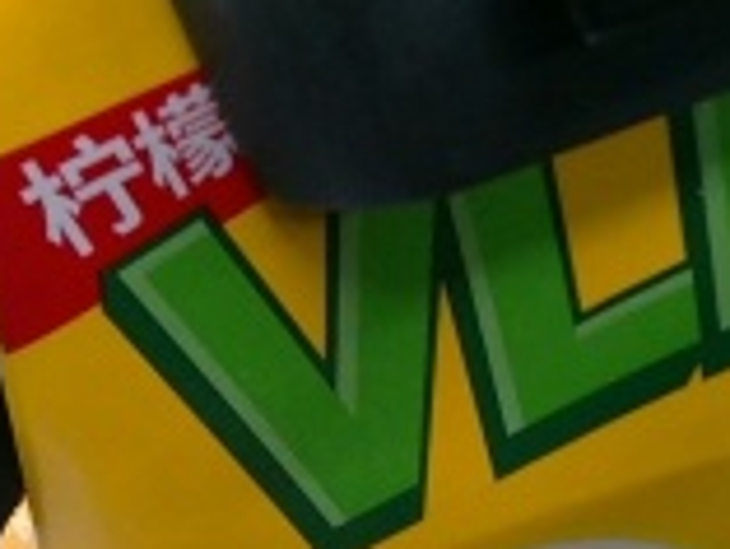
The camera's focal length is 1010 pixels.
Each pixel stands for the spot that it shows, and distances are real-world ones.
point-to-point distance the point at x=578, y=188–the point at x=392, y=430 = 2.2 centimeters
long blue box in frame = no
pixel of the carton = x=439, y=393
